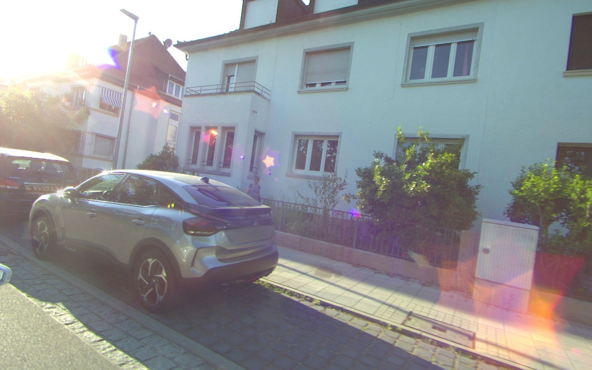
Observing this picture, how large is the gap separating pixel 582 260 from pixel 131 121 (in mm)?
24649

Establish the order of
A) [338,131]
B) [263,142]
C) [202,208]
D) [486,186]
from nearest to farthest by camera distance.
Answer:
[202,208] → [486,186] → [338,131] → [263,142]

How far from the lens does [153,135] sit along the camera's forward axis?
76.4 feet

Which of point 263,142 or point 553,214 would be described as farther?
point 263,142

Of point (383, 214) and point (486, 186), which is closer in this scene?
point (383, 214)

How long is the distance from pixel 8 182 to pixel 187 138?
7420 millimetres

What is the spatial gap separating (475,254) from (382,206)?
1.94 m

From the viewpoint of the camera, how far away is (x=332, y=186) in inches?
332

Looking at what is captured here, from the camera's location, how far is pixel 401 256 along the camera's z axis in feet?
20.9

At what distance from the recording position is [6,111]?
18755mm

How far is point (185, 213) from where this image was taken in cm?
336

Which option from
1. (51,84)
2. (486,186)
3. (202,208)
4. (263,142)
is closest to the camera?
(202,208)

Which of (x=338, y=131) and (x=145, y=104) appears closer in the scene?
(x=338, y=131)

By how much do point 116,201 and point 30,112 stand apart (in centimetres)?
1939

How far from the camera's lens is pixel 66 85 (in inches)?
857

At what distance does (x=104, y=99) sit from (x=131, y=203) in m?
20.6

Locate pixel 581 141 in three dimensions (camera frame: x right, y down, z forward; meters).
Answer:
(6.71, -1.19, 7.20)

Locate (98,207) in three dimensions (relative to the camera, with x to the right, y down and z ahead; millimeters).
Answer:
(-2609, 185, 3986)

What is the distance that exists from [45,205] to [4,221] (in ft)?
12.2

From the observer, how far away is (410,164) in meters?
7.08

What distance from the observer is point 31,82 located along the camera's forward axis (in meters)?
23.0

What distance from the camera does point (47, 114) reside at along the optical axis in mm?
18196

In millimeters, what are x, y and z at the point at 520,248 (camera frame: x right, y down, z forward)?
(3576, 846, 4873)
